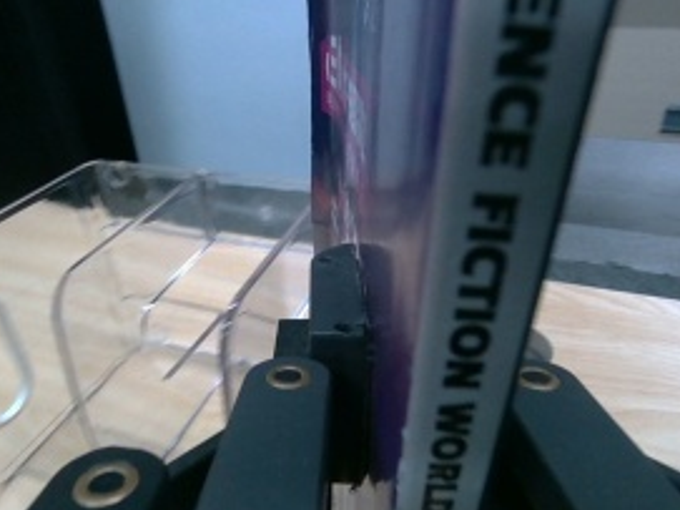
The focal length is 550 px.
Check which of the point at 129,59 and the point at 580,270 is farther from the camera. -> the point at 129,59
i need the depth for the point at 666,69 -> ~118cm
Camera distance of the point at 259,54? -> ~151cm
Find the distance between the point at 219,23 and the camera. -> ~149cm
